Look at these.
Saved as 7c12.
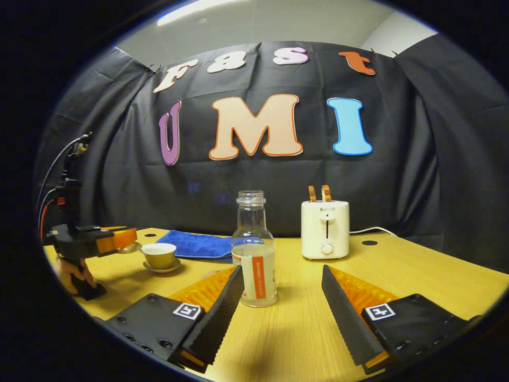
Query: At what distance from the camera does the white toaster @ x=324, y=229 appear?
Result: Approximately 37 centimeters.
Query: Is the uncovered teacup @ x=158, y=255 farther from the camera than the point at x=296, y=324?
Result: Yep.
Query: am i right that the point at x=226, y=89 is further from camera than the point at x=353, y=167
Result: Yep.
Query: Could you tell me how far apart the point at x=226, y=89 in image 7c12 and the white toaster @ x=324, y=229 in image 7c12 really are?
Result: Approximately 79 centimeters.
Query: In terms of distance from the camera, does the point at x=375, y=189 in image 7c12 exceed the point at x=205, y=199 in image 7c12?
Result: Nope.
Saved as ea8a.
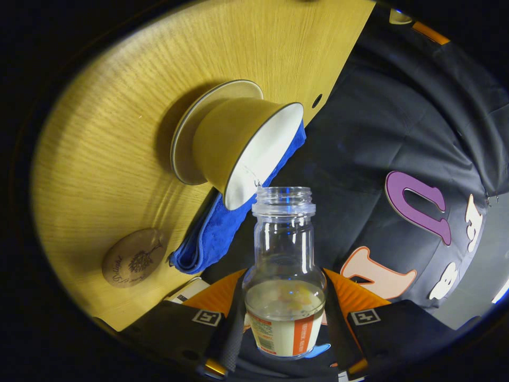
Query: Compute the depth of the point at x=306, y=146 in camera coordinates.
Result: Approximately 51 centimeters.
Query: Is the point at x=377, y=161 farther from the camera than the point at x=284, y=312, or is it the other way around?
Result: The point at x=377, y=161.
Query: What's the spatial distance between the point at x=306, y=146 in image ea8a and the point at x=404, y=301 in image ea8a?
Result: Approximately 53 centimeters.
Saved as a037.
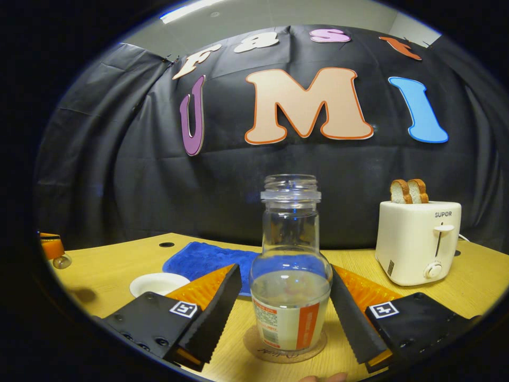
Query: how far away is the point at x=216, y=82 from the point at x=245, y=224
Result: Approximately 64 centimeters.
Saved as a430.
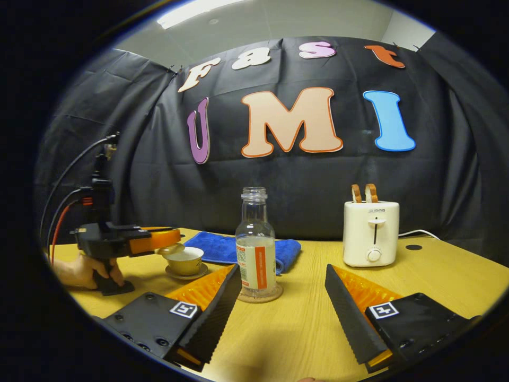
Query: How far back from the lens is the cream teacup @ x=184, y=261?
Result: Approximately 28 centimeters.
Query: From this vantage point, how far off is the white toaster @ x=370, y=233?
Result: Approximately 28 centimeters.
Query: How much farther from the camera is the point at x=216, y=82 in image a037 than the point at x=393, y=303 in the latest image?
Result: 50 centimeters.
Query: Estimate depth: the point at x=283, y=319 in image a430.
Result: Approximately 17 centimeters.
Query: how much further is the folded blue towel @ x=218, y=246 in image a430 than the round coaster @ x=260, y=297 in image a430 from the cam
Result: Approximately 22 centimeters.
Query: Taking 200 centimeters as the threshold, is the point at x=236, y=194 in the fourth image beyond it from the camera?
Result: Nope.
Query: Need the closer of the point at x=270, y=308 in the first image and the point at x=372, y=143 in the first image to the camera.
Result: The point at x=270, y=308 in the first image.
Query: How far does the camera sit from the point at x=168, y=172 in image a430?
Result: Approximately 75 centimeters.
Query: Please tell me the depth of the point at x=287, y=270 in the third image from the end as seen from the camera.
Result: Approximately 9 centimeters.
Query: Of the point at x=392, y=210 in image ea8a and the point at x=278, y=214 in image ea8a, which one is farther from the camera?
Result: The point at x=392, y=210 in image ea8a.
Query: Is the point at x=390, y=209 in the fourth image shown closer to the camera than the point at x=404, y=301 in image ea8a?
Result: Nope.
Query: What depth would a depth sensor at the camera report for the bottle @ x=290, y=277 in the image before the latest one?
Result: Approximately 9 centimeters.
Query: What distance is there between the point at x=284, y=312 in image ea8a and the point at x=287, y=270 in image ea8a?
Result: Approximately 3 centimeters.
